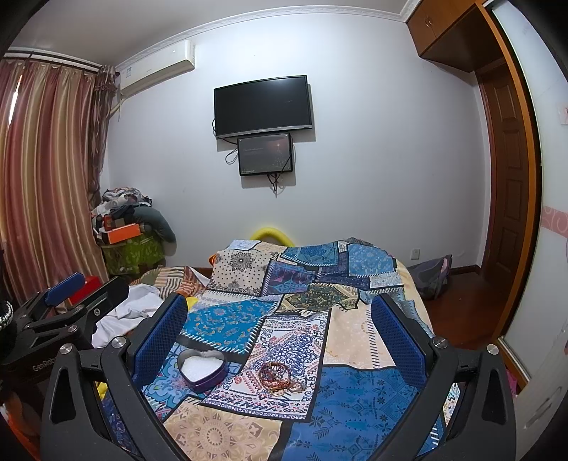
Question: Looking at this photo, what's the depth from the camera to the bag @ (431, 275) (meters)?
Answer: 1.346 meters

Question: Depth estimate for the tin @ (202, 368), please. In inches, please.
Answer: 13.7 inches

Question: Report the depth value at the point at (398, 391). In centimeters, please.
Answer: 23.4 centimeters

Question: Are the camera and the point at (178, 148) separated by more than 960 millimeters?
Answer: yes

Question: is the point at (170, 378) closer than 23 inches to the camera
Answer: yes

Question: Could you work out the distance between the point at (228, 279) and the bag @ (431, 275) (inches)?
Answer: 57.6 inches

